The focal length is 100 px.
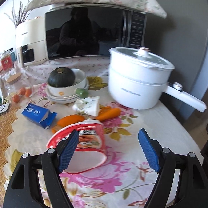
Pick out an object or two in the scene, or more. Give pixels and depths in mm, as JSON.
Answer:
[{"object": "tipped red noodle cup", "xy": [85, 144], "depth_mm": 156}, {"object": "table", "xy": [155, 122], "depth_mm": 299}]

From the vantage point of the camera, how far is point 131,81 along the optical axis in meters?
0.267

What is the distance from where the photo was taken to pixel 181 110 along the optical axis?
0.388 m

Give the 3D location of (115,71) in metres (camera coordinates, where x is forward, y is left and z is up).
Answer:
(0.291, -0.036, 0.102)

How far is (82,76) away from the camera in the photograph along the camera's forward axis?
1.193 feet

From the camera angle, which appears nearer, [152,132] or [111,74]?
[152,132]

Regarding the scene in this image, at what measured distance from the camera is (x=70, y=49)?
36.7 cm

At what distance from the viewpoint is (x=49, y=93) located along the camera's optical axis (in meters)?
0.322

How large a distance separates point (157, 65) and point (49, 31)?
1.395 ft

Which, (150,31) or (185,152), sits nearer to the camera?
(185,152)

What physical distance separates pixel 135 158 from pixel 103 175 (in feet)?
0.291

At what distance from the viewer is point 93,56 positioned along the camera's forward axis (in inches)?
17.47

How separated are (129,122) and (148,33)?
2.153 ft

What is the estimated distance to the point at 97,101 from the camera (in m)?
0.298

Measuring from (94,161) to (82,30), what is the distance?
453 millimetres

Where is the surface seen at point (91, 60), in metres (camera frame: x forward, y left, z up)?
(0.453, 0.065, 0.212)

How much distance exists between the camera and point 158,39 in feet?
1.465

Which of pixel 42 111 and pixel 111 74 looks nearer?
pixel 42 111
